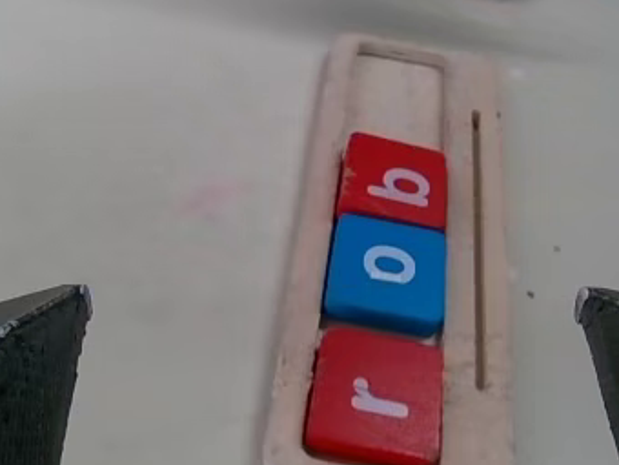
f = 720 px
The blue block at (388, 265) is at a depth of 18.1 cm.
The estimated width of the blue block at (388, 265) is 2.9 cm.
